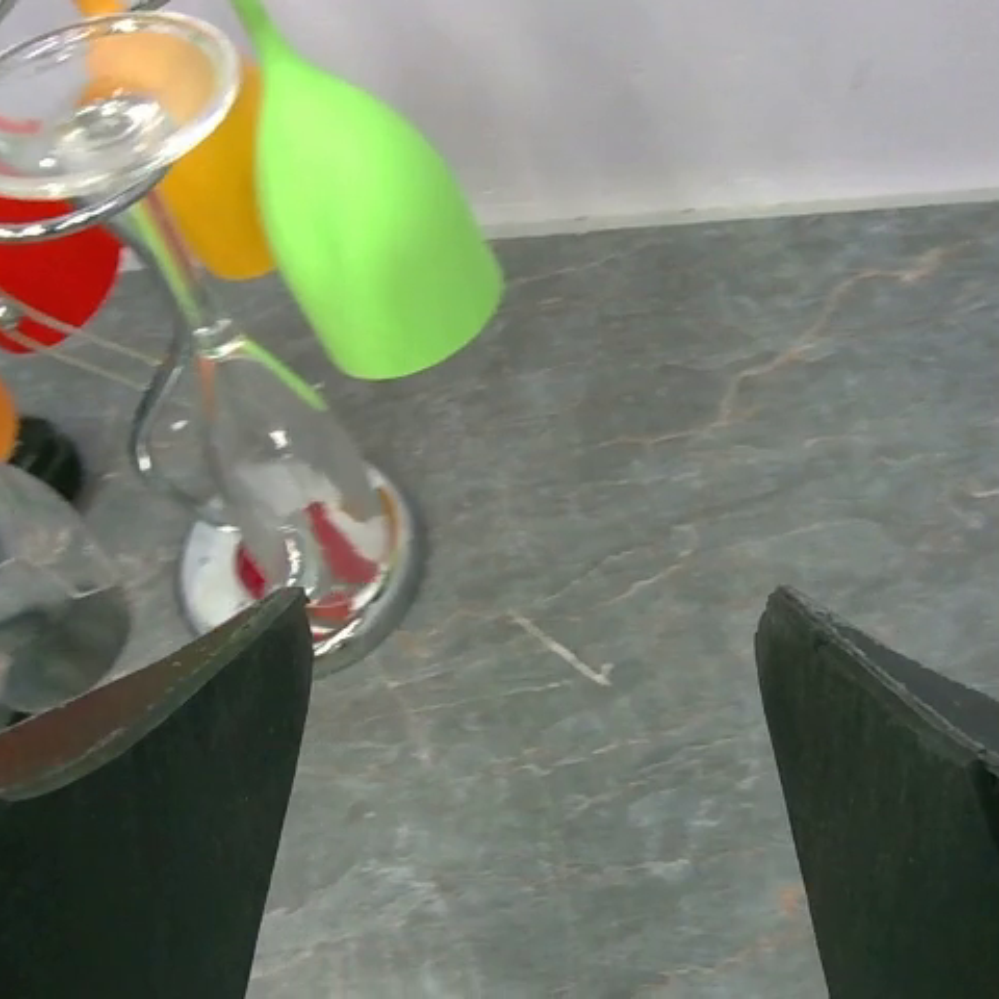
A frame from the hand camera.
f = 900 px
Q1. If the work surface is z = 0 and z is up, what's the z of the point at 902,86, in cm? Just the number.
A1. 7.3

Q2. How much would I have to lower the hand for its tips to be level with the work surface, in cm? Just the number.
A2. 32.2

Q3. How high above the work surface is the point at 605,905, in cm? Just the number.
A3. 0.0

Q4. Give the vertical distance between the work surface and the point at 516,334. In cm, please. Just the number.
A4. 0.0

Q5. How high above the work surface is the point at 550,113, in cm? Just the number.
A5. 7.3

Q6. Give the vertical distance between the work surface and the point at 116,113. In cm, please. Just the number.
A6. 33.7

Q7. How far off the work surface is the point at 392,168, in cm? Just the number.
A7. 25.0

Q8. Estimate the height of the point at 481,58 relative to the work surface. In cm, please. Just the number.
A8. 11.7

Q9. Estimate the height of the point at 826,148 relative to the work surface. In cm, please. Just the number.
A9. 3.0

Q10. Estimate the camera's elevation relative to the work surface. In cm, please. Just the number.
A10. 45.9

